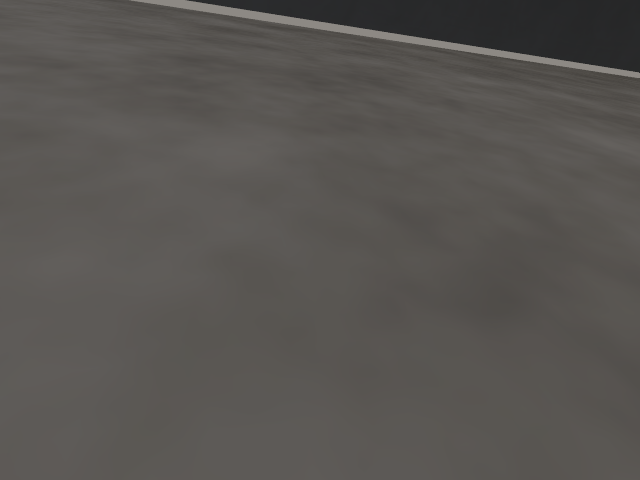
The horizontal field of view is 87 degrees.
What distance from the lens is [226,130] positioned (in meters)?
0.326

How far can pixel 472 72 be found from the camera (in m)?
1.145

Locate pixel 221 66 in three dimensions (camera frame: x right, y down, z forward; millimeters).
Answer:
(-174, -306, 593)

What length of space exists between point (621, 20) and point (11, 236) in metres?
5.401

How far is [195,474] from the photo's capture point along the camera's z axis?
0.093 m

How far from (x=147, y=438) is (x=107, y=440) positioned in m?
0.011

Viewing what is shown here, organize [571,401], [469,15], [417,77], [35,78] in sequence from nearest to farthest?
[571,401] < [35,78] < [417,77] < [469,15]

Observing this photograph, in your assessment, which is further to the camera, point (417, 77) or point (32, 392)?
point (417, 77)

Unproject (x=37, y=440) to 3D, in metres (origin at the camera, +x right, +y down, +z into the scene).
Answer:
(-0.079, 0.056, 0.095)

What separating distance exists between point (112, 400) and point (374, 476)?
0.276 ft

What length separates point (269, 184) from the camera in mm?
244

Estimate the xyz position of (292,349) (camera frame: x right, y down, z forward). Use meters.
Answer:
(-0.011, 0.043, 0.131)

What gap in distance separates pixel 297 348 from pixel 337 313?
26 mm

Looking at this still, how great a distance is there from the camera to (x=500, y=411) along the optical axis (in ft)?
0.400

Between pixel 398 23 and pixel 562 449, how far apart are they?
12.319 feet

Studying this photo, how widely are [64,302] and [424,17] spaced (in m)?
3.867

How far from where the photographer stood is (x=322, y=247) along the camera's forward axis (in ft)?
0.622

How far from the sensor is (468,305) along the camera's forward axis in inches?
6.57

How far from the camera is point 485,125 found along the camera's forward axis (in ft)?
1.652

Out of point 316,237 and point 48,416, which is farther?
point 316,237

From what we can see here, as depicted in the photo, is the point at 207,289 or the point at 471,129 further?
the point at 471,129

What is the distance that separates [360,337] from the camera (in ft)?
0.462

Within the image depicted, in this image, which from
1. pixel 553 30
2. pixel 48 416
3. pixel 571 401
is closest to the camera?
pixel 48 416
